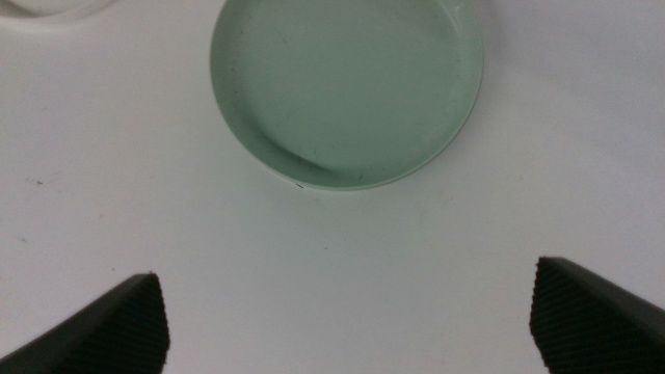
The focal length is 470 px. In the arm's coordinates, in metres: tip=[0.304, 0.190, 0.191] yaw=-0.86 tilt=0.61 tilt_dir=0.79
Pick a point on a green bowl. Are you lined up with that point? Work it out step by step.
Green bowl: at (348, 88)
Spot straight below the gripper: (359, 315)
Offset right in the picture ~ -0.005 m
Offset up in the picture ~ 0.152 m
Picture right, in the arm's axes = (cos(yaw), sin(yaw)) = (cos(-0.86), sin(-0.86)) = (0.652, -0.758)
Picture up, in the arm's axes = (-sin(yaw), cos(yaw)) = (0.758, 0.652)
Move = offset right * picture right + offset up * picture up = -0.005 * (0.652, -0.758) + 0.152 * (0.758, 0.652) = (0.112, 0.103) m
Goal = tip + move = (0.304, 0.190) + (0.112, 0.103) = (0.416, 0.293) m
Length of the move = sqrt(0.112**2 + 0.103**2) = 0.152 m
Lined up (within 0.02 m)? 0.152 >= 0.02, so no
